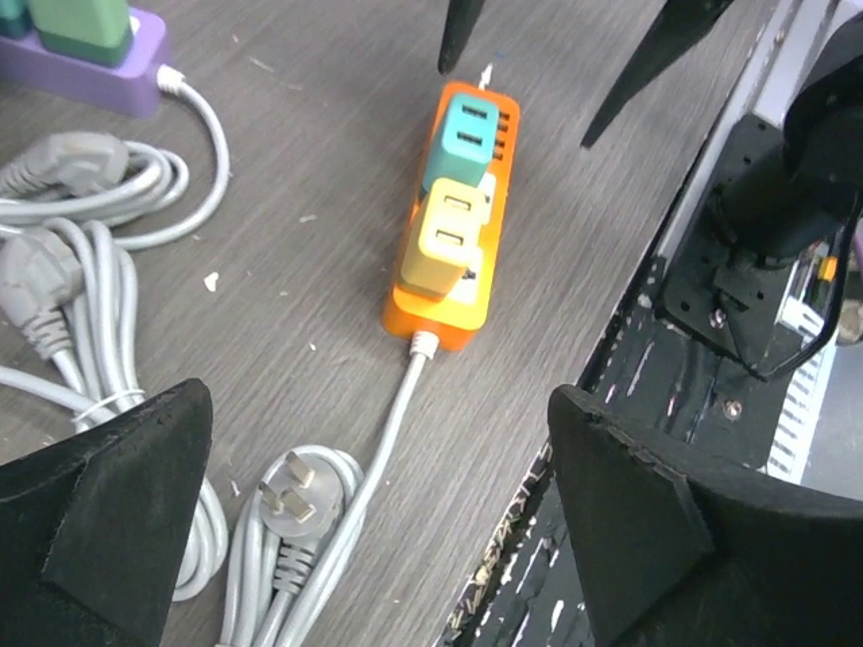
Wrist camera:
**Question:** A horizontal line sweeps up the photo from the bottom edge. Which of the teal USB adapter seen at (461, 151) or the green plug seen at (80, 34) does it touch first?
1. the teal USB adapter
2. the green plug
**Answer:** 1.

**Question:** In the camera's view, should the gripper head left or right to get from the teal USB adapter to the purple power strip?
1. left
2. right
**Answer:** 1.

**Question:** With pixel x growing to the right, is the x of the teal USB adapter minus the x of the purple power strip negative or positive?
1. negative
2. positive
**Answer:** 2.

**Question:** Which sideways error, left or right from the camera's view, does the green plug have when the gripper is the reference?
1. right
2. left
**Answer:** 2.

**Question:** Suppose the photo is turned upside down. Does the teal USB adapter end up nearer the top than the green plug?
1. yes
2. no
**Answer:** 1.

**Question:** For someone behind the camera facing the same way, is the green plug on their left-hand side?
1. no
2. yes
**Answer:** 2.

